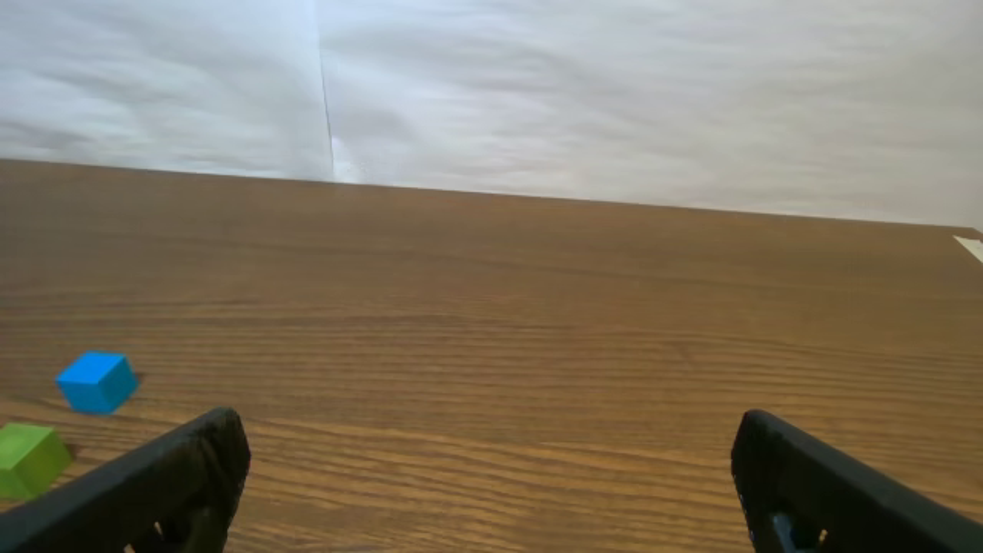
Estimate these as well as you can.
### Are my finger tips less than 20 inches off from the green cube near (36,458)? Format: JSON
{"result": true}

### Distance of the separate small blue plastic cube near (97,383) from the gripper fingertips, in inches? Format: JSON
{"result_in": 12}

